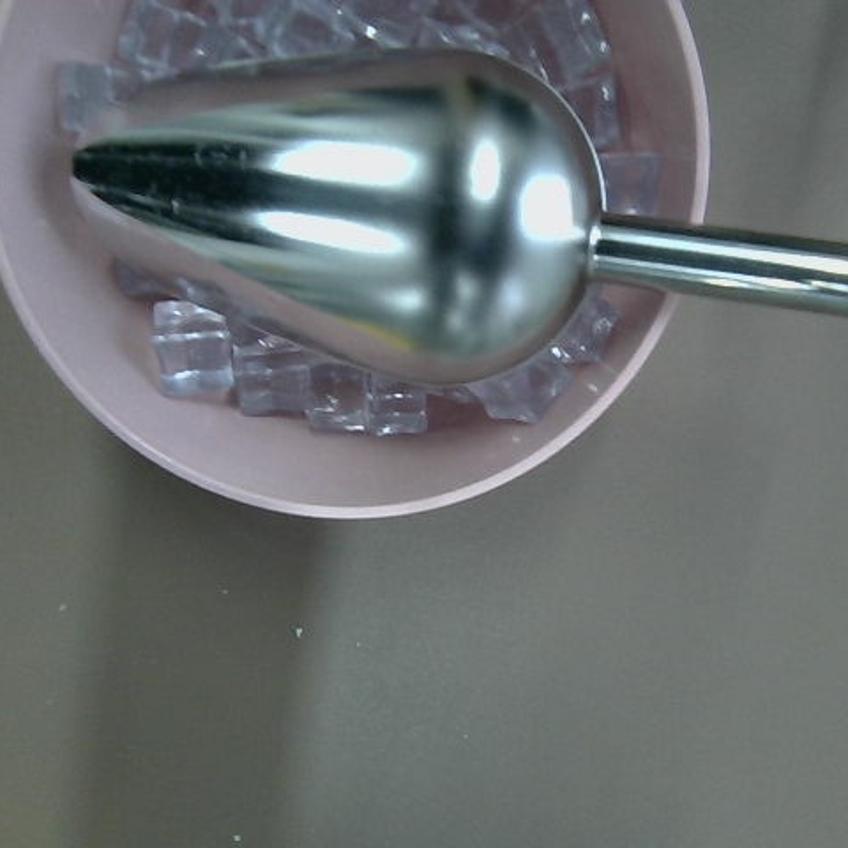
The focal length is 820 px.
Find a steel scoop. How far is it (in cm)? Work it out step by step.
Location: (389, 211)
Edge pixels: (467, 381), (570, 112)
Apparent size = √((570 - 467)² + (381 - 112)²) = 288 px
Real size ≈ 7.8 cm
Depth = focal length × real size / apparent size = 820 × 7.8 / 288 = 22.2 cm
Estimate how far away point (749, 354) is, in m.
0.328
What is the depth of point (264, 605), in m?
0.341
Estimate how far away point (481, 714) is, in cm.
34.9
